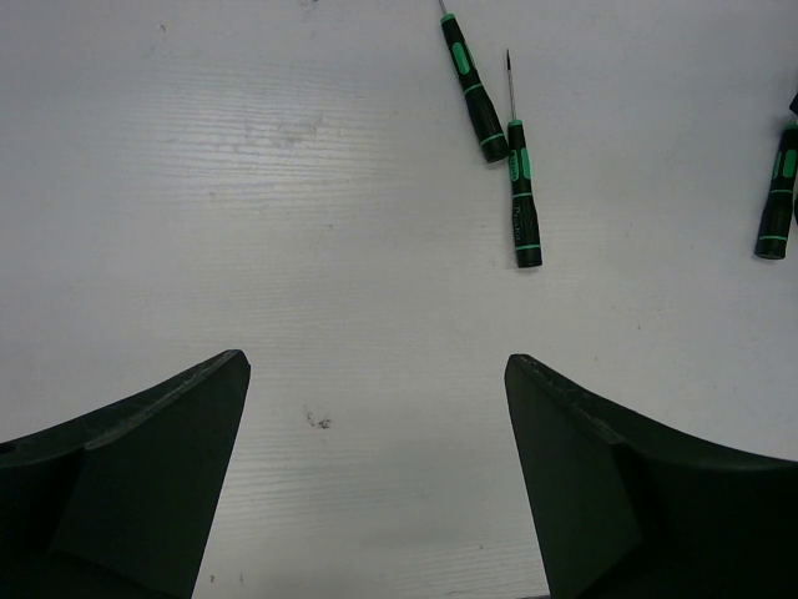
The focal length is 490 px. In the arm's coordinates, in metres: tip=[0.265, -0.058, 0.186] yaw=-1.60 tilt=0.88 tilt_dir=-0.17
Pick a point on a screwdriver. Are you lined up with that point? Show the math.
Screwdriver: at (486, 124)
Going straight down, the gripper lands at: (344, 329)
Offset right in the picture ≈ 0.090 m
Offset up in the picture ≈ 0.132 m
Picture right, in the arm's axes = (cos(yaw), sin(yaw)) = (cos(-1.60), sin(-1.60)) = (-0.029, -1.000)
Picture up, in the arm's axes = (-sin(yaw), cos(yaw)) = (1.000, -0.029)
Move = offset right · picture right + offset up · picture up = 0.090 · (-0.029, -1.000) + 0.132 · (1.000, -0.029) = (0.129, -0.094) m
Target = tip + move = (0.265, -0.058) + (0.129, -0.094) = (0.394, -0.152) m
Length of the move = √(0.129² + (-0.094)²) = 0.160 m
Lined up (within 0.02 m)? 0.160 ≥ 0.02, so no
